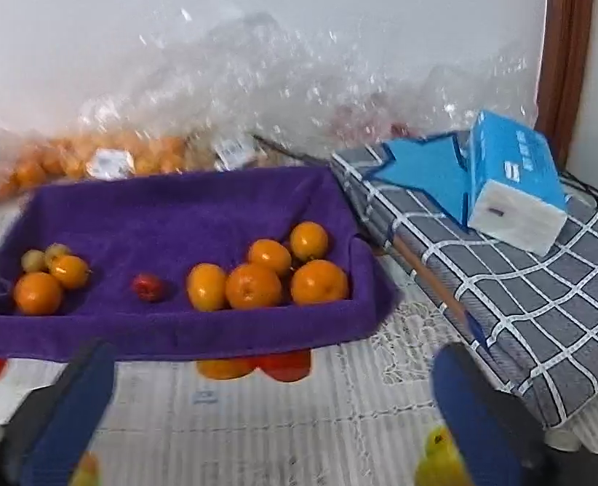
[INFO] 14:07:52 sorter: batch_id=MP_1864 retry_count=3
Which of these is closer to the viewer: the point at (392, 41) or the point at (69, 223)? point at (69, 223)
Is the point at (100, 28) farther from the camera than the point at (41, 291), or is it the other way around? point at (100, 28)
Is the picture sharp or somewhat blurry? Somewhat blurry
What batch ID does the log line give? The log line gives the batch ID as MP_1864.
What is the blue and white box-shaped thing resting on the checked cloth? A pack of tissues
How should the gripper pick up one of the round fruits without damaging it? Gently, with a light grip around its sides
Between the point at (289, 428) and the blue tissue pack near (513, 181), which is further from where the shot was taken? blue tissue pack near (513, 181)
